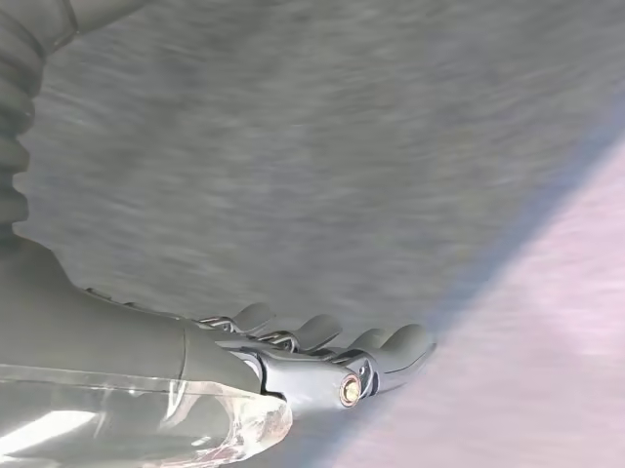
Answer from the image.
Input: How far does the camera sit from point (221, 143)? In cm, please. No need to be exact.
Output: Approx. 85 centimetres.
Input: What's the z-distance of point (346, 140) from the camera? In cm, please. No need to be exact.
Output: Approx. 88 centimetres.
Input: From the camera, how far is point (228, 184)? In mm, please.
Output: Approx. 863 millimetres.
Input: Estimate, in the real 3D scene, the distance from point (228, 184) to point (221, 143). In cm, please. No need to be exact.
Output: Approx. 8 centimetres.
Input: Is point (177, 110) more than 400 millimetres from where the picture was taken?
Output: Yes.
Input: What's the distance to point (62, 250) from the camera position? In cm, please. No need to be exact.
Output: Approx. 81 centimetres.
